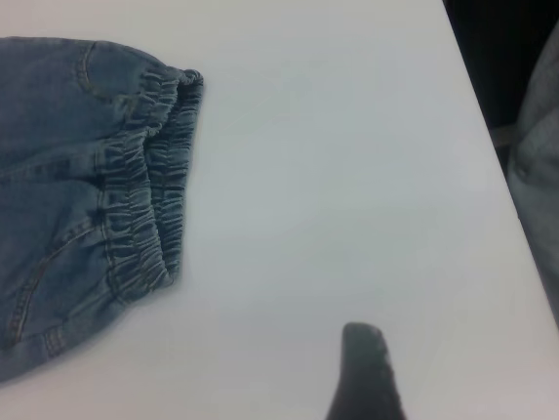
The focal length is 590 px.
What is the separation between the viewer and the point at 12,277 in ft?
1.525

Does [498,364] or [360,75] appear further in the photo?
[360,75]

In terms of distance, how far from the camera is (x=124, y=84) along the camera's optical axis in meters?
0.560

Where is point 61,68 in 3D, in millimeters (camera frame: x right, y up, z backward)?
(-214, 139, -586)

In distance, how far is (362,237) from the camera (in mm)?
458

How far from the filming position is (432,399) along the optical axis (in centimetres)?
39.0

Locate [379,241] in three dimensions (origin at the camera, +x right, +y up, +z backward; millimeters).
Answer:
(77, -24, -454)

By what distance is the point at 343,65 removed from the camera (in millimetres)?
558

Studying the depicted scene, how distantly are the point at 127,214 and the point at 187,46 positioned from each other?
20.8 centimetres

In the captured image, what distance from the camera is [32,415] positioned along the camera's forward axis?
411 mm

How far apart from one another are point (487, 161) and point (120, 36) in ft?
1.255

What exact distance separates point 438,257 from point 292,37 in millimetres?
272

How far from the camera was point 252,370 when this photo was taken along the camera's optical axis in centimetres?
41.3

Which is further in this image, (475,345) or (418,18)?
(418,18)

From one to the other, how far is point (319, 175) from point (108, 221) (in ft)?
0.572

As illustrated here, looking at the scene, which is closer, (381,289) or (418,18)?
(381,289)

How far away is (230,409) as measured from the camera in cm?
40.0
